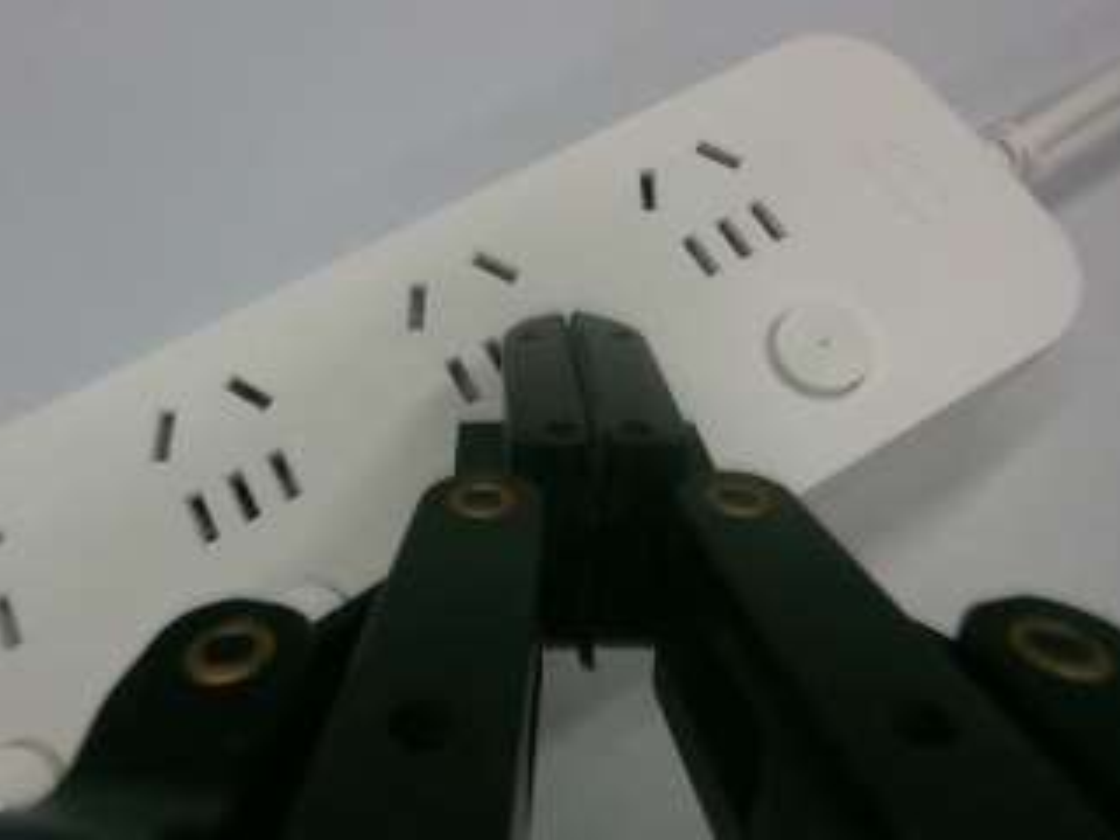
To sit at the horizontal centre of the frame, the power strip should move left.
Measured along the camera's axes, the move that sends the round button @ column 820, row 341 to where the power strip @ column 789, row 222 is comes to 0.002 m left, 0.020 m up and 0.009 m forward.
